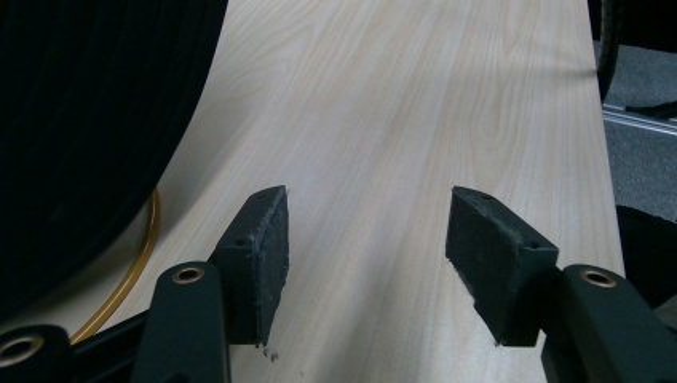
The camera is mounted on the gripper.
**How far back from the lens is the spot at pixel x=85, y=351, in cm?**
5.9 centimetres

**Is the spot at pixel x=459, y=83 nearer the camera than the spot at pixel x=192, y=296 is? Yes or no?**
no

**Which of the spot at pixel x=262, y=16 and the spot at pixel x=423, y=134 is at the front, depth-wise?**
the spot at pixel x=423, y=134

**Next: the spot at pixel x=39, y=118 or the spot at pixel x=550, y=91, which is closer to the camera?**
the spot at pixel x=39, y=118

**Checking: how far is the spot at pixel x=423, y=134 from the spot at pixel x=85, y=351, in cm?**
20.6 centimetres

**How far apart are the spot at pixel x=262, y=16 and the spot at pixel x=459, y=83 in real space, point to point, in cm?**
19.1 centimetres

